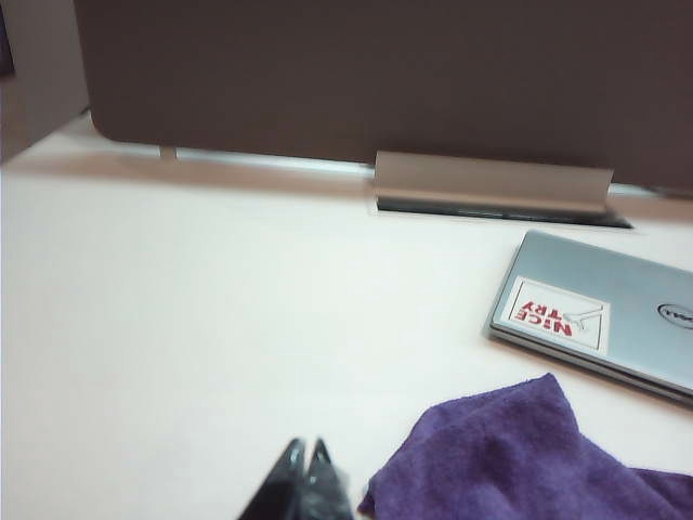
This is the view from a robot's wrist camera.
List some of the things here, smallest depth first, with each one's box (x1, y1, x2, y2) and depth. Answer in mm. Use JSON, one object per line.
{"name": "purple cloth", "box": [358, 374, 693, 520], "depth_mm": 304}
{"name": "silver Dell laptop", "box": [489, 231, 693, 406], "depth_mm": 467}
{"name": "dark desk divider panel", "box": [75, 0, 693, 190], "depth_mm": 710}

